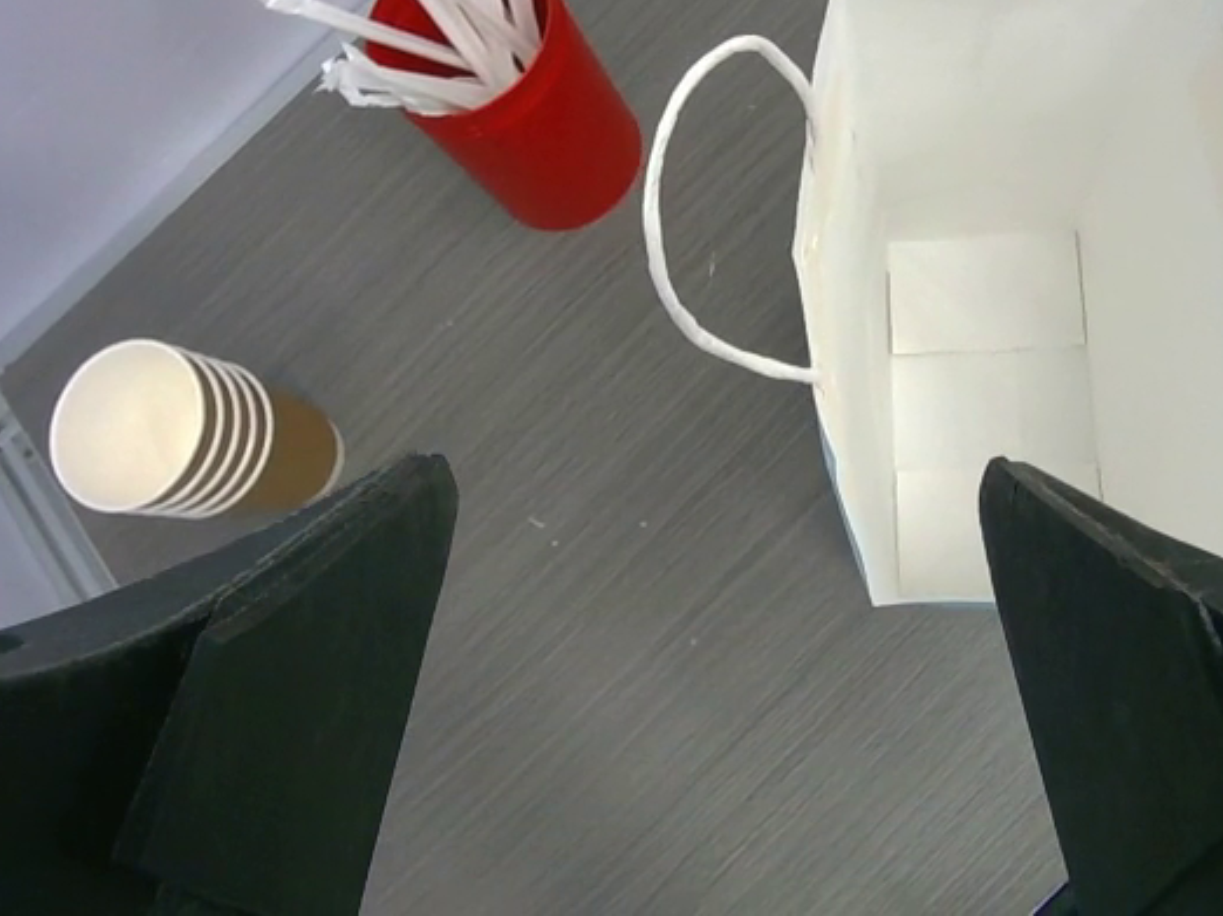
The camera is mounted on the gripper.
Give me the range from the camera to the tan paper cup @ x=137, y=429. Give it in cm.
46.5 centimeters.
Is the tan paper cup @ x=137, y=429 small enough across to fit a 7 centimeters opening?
No.
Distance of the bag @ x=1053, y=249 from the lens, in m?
0.533 meters.
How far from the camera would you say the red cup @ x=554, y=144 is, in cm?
50.8 centimeters.
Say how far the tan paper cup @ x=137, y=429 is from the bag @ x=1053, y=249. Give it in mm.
504 millimeters.
